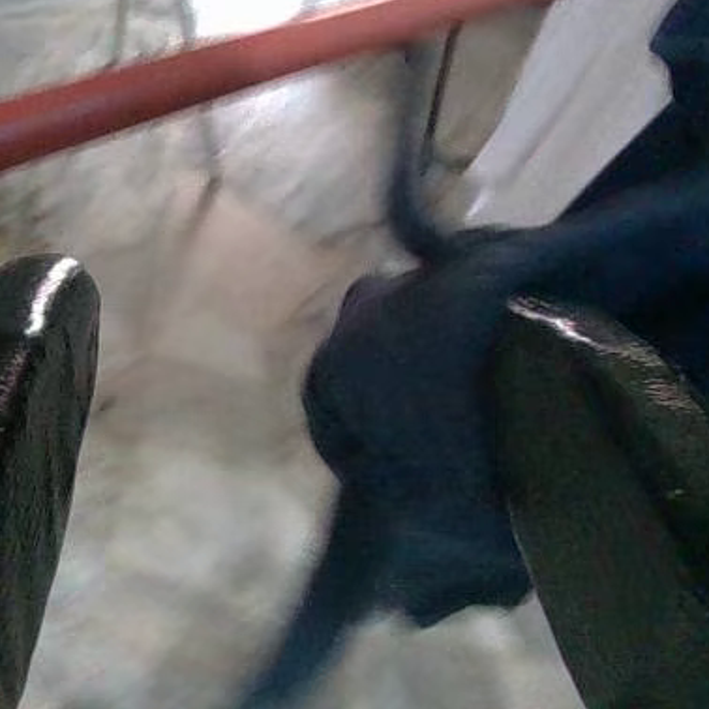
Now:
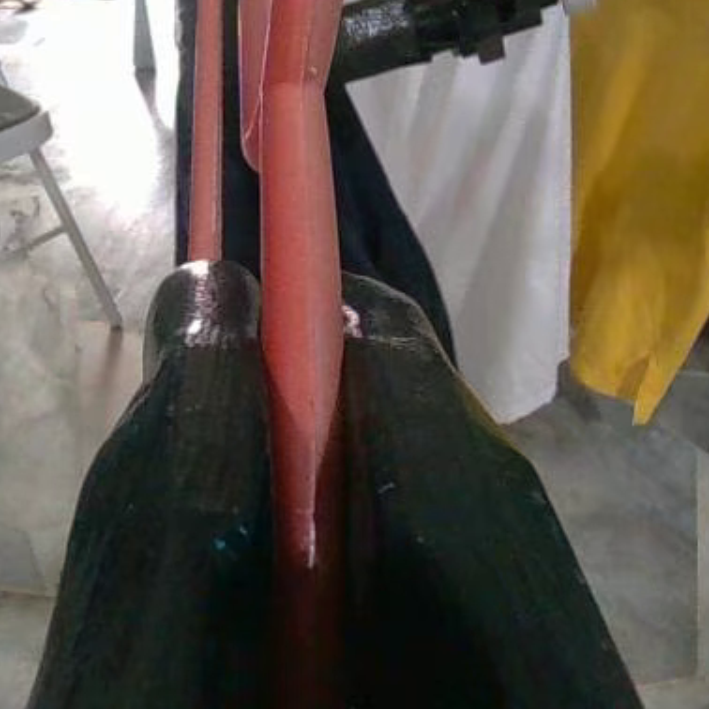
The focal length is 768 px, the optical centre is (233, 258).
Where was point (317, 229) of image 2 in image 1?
moved
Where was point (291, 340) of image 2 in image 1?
moved
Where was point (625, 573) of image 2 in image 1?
hidden
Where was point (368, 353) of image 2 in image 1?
on the gripper
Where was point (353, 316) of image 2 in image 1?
on the gripper
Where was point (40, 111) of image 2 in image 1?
out of view
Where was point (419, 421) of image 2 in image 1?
on the gripper
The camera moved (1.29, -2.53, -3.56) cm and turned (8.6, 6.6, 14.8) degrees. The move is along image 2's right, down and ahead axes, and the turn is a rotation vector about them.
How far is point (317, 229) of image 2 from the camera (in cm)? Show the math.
In image 1: it moved, so can't triangulate
Depth by eye ≈ 7.7 cm
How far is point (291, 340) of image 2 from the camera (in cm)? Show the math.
In image 1: it moved, so can't triangulate
Depth by eye ≈ 7.1 cm
